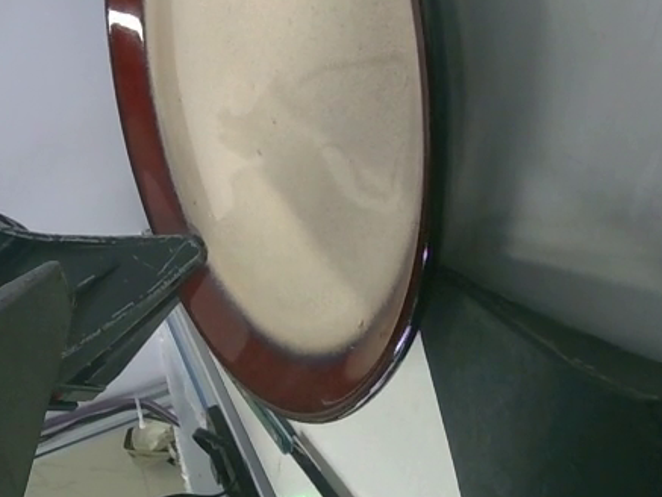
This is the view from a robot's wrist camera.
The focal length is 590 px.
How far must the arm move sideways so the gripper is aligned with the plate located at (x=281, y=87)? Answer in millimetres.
12 mm to the right.
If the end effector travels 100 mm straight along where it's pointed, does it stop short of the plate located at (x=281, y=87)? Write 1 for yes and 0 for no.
0
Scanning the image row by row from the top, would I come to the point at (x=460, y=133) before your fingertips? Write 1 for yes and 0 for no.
1.
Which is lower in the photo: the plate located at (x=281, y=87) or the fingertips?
The fingertips.
